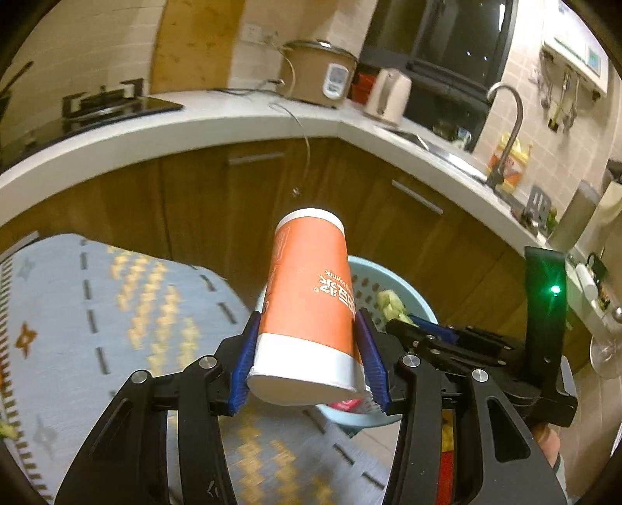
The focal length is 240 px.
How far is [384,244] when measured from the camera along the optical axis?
63.3cm

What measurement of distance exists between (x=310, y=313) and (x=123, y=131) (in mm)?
335

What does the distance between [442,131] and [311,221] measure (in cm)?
106.8

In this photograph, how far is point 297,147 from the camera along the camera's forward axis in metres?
0.520

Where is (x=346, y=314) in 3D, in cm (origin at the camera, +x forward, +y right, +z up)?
(11.1, 1.7, -2.7)

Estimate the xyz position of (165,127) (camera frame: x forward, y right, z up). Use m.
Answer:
(0.256, -0.207, 0.184)

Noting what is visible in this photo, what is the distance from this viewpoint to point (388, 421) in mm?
206

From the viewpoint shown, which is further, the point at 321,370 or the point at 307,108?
the point at 307,108

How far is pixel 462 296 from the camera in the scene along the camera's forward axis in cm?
52.2

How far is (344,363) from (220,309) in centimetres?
14.5

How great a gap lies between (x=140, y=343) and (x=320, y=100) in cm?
81.8

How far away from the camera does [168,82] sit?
1.797ft

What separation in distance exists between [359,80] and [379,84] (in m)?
0.282

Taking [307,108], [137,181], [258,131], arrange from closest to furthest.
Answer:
1. [137,181]
2. [258,131]
3. [307,108]

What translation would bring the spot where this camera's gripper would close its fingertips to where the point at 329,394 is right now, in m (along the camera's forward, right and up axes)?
(-0.040, 0.008, -0.024)

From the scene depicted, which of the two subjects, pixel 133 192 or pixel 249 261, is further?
pixel 249 261

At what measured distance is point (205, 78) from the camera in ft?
2.093

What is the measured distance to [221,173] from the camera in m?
0.409

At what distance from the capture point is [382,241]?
63.2cm

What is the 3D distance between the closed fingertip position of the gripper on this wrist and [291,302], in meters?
0.030

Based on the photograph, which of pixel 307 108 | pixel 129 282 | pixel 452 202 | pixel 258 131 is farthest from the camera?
pixel 307 108

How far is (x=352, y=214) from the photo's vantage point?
2.184 feet

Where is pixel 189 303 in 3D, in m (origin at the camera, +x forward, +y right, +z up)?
(0.192, -0.109, -0.041)

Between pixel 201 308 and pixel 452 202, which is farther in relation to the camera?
pixel 452 202

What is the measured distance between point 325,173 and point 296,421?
2.087ft

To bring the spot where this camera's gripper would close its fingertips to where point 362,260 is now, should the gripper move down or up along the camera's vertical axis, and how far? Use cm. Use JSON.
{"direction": "up", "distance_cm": 3.0}

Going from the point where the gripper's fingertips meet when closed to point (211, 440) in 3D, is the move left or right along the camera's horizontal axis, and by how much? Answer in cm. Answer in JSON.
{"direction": "left", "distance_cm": 2.4}
